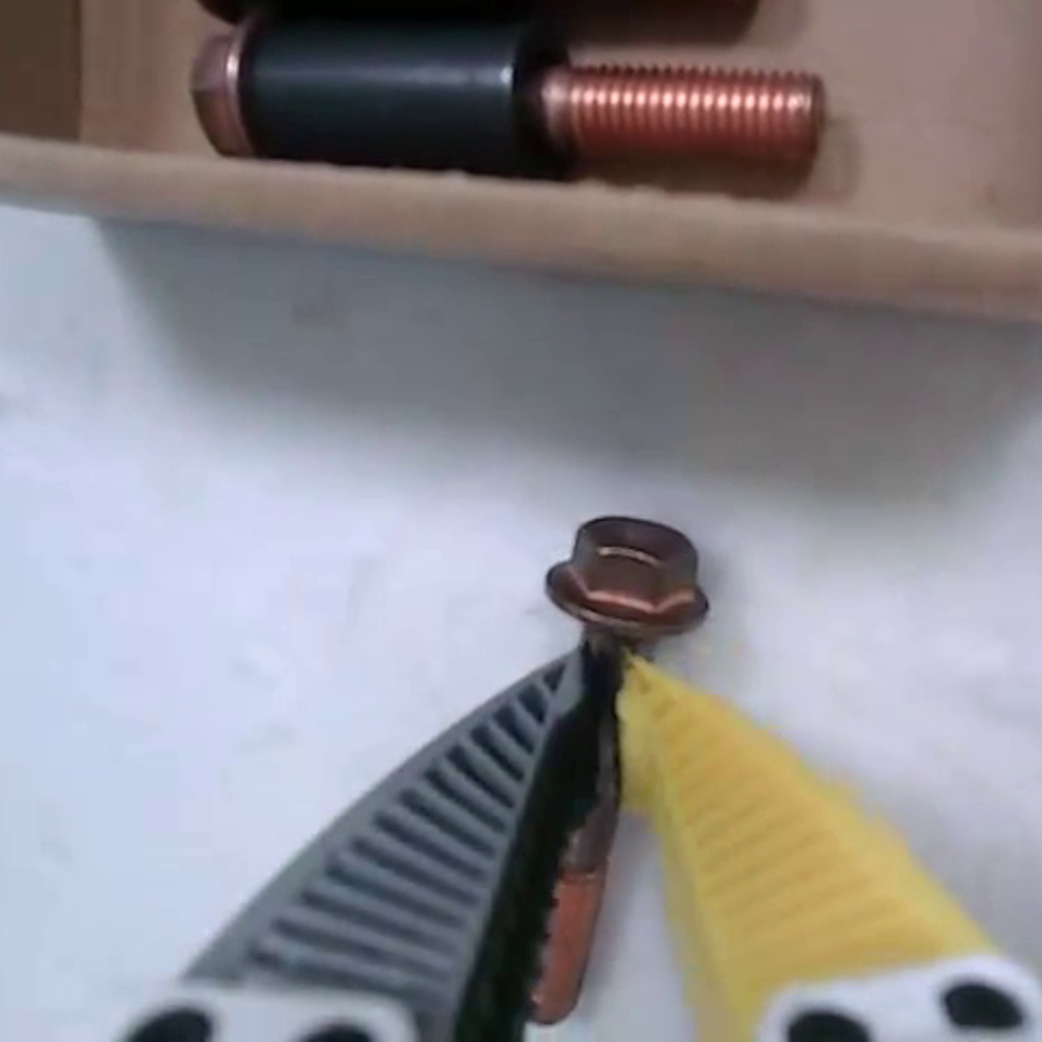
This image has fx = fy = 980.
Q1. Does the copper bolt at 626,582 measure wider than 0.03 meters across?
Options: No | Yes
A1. No

